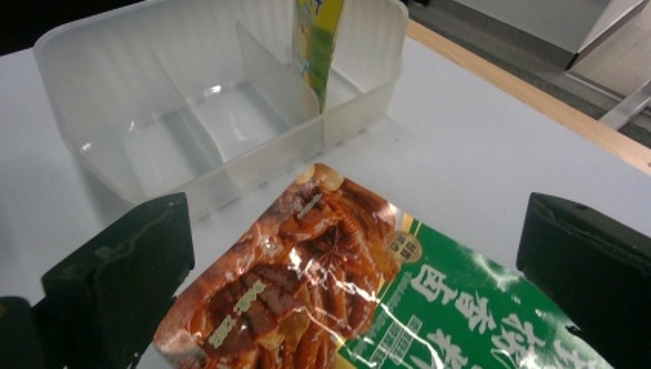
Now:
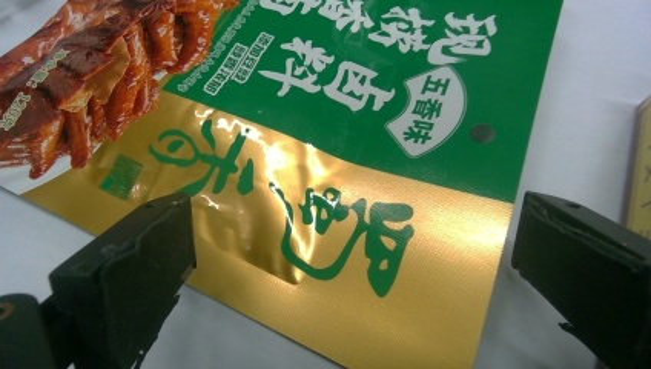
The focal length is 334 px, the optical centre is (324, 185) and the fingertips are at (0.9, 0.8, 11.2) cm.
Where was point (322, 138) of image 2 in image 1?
out of view
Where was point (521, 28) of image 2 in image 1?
out of view
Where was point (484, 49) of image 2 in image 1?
out of view
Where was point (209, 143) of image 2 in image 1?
out of view
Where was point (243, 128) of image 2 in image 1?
out of view
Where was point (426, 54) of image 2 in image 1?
out of view
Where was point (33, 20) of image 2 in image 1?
[227, 225]
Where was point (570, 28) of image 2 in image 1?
out of view
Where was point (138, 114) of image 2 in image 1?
out of view
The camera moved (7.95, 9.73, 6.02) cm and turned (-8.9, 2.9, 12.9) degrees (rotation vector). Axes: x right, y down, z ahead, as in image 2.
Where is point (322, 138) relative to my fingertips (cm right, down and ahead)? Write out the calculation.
Match in image 1: out of view, so can't triangulate
Depth by eye ~ 11.8 cm
Right of the camera = (x - centre x) * depth / focal length = (322 - 324) * 11.8 / 334 = -0.1 cm
Down from the camera = (y - centre y) * depth / focal length = (138 - 185) * 11.8 / 334 = -1.7 cm
From the fingertips = (right, down, depth) - fingertips = (-0.1, -1.7, 11.8) - (0.9, 0.8, 11.2) = (-1.0, -2.5, 0.6) cm
Between the fingers? no
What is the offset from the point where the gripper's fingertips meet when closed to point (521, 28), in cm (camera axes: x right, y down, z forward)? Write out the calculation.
Match in image 1: out of view, so can't triangulate
Depth by eye ~ 12.7 cm
Right of the camera = (x - centre x) * depth / focal length = (521 - 324) * 12.7 / 334 = 7.5 cm
Down from the camera = (y - centre y) * depth / focal length = (28 - 185) * 12.7 / 334 = -6.0 cm
From the fingertips = (right, down, depth) - fingertips = (7.5, -6.0, 12.7) - (0.9, 0.8, 11.2) = (6.6, -6.8, 1.5) cm
Between the fingers? no
